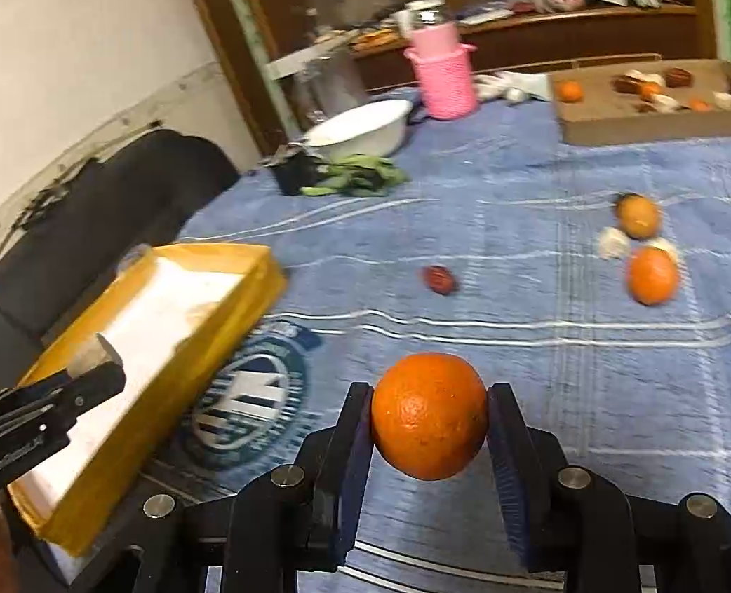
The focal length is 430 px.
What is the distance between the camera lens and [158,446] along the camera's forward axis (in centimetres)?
29.0

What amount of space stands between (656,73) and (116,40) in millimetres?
1658

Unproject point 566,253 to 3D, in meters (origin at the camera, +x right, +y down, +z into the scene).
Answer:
(0.147, -0.031, 0.291)

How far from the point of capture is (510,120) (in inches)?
20.39

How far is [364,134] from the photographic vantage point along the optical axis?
512 millimetres

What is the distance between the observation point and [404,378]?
0.346ft

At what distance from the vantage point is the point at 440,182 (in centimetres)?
43.8

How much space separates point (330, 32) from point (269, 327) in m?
1.21

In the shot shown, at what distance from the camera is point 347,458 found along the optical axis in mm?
84

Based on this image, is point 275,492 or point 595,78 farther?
point 595,78

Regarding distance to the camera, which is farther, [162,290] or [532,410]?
[162,290]

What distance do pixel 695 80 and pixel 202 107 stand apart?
1648 millimetres

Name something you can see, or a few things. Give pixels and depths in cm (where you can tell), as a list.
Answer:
- white bowl (359, 129)
- pink basket (445, 80): 55.2 cm
- cardboard tray (675, 129): 34.2 cm
- small red fruit (441, 280): 30.6 cm

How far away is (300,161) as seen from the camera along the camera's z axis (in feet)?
1.79

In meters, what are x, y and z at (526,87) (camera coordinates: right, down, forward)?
(0.232, -0.313, 0.556)

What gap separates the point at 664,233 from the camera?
264 millimetres

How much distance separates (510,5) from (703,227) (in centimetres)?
89.8

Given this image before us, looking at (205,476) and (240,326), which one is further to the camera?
(240,326)
